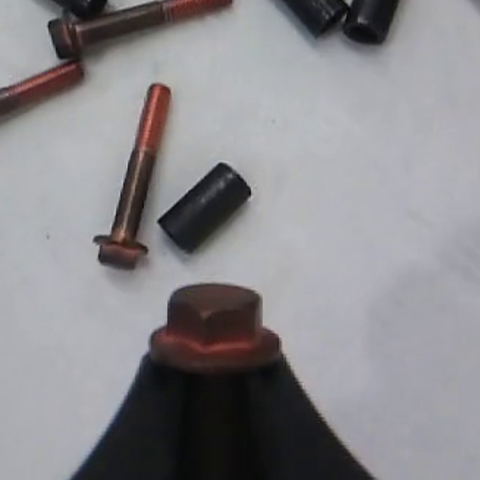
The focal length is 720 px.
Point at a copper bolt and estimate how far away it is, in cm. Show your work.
Location: (74, 37)
Opposite edges: (54, 41), (230, 3)
Apparent size = √((230 − 54)² + (41 − 3)²) = 180 px
Real size ≈ 6.1 cm
Depth = focal length × real size / apparent size = 720 × 6.1 / 180 = 24.4 cm
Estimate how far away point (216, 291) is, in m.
0.104
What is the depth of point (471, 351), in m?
0.245
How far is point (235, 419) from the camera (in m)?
0.097
